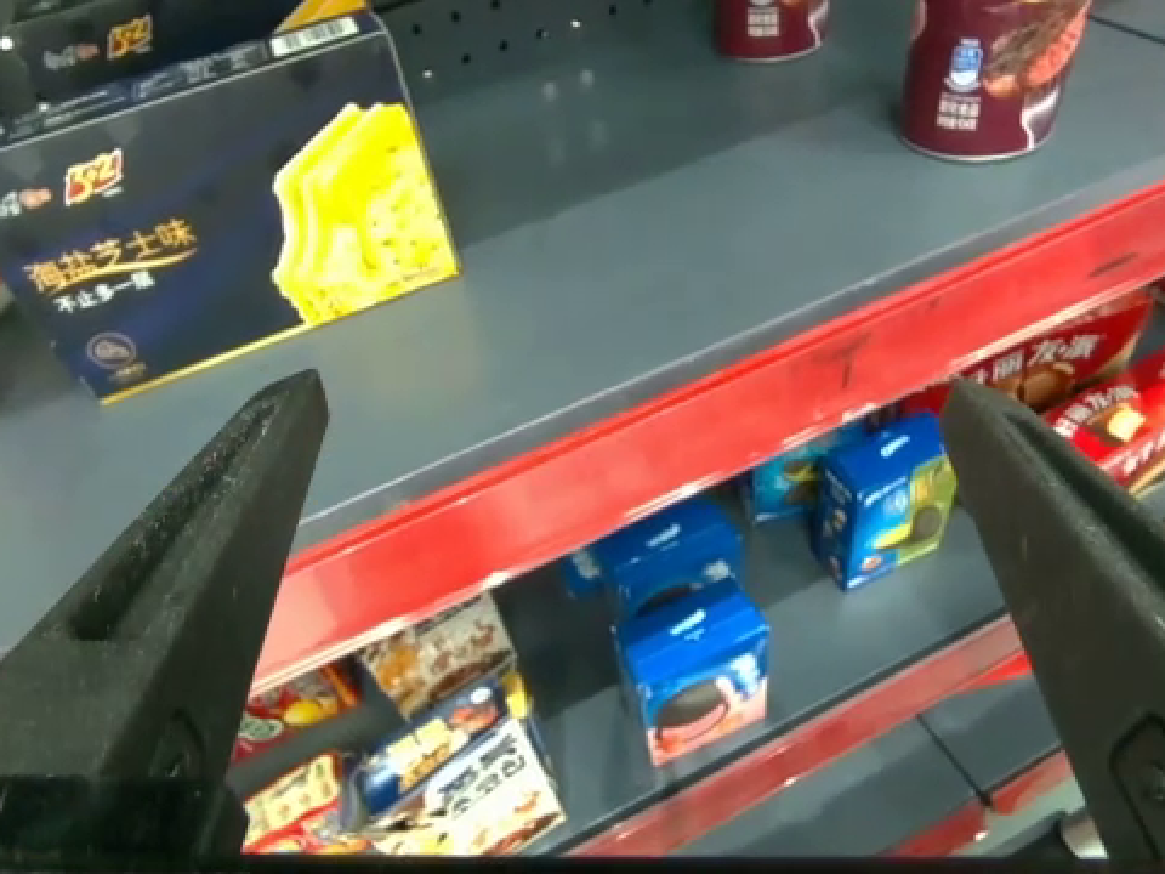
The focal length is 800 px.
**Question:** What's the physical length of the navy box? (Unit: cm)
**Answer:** Approx. 15.7 cm.

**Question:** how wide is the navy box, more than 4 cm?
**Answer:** Yes.

